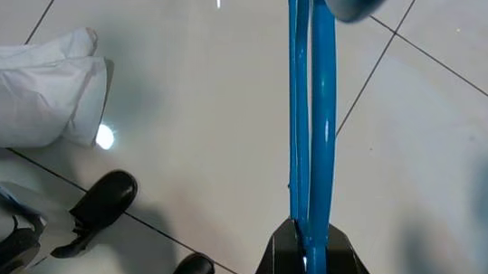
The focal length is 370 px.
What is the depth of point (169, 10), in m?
0.697
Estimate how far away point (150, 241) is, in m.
0.676
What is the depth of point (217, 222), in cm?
68.4
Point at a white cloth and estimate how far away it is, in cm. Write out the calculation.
Position in the image: (44, 90)
Opposite edges: (45, 43), (45, 145)
Size in pixels = 145 - 43 = 102 px
Actual size ≈ 18.5 cm
Depth = focal length * actual size / size in pixels = 370 * 18.5 / 102 = 67.1 cm
